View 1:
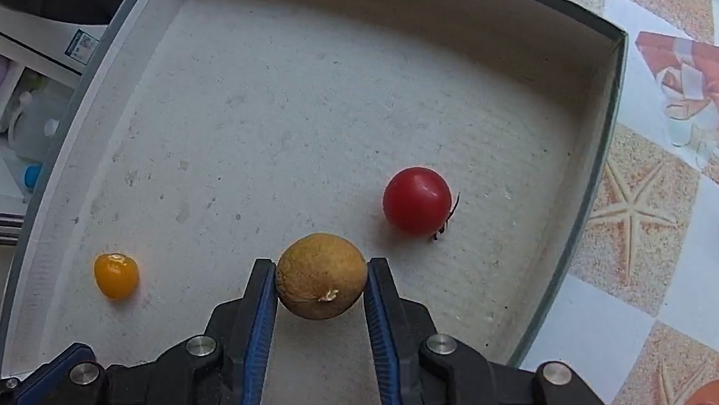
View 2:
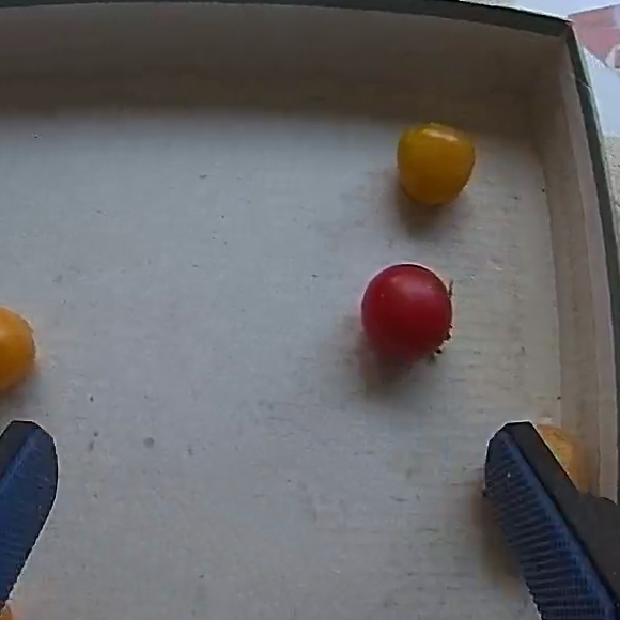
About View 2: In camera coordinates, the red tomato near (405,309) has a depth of 0.150 m.
